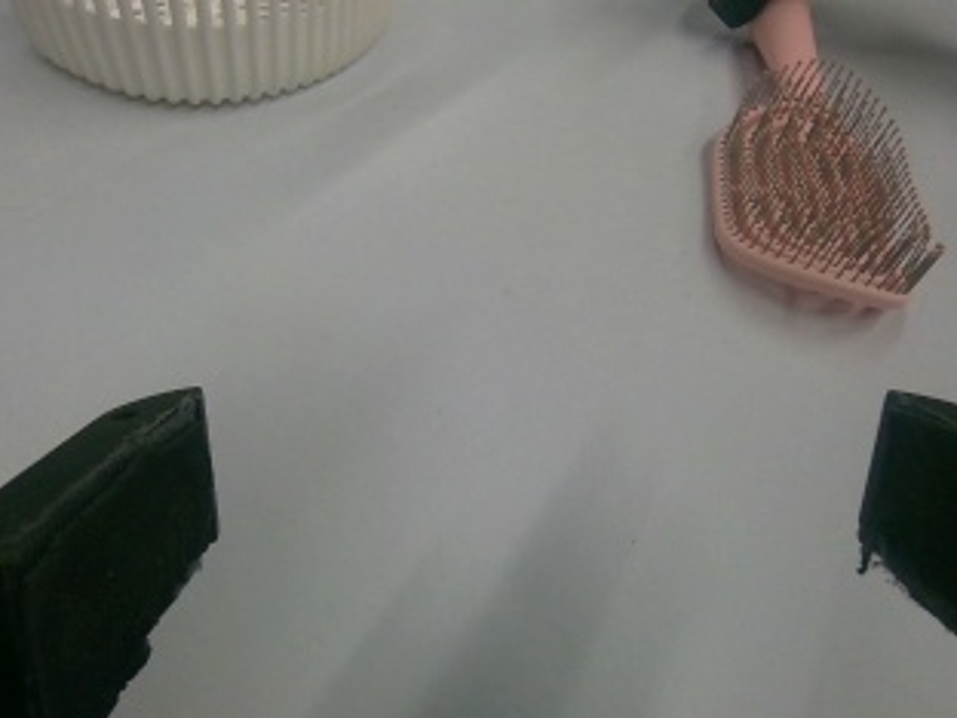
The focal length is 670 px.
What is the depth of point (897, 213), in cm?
26.6
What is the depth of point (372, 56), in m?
0.294
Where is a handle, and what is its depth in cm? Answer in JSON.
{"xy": [783, 53], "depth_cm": 31.9}
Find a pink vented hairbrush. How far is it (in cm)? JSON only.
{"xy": [820, 219], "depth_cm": 24.9}
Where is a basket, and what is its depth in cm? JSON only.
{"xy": [194, 53], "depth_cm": 22.5}
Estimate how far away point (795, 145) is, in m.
0.279
